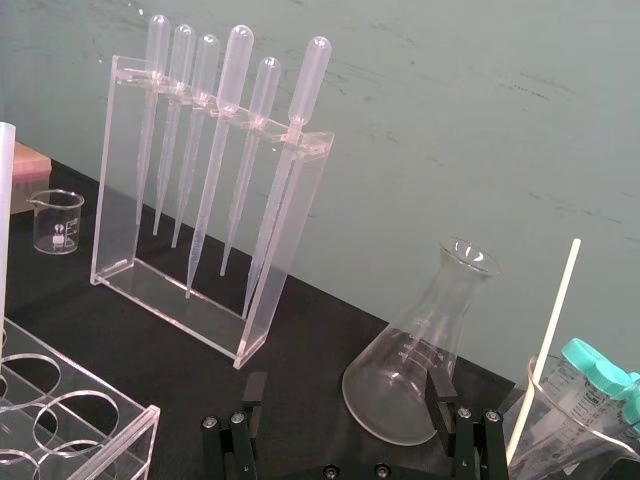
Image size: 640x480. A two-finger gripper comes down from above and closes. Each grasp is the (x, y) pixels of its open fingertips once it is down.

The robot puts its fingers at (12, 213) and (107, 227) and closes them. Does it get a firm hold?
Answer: Yes

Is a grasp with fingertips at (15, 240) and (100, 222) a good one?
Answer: Yes

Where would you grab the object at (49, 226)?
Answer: [[14, 224], [95, 227]]

